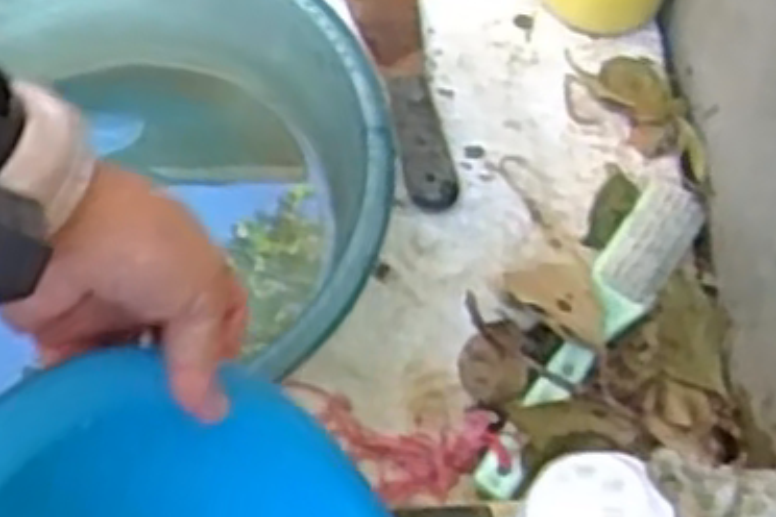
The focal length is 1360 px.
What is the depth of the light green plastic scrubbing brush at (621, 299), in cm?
77.3
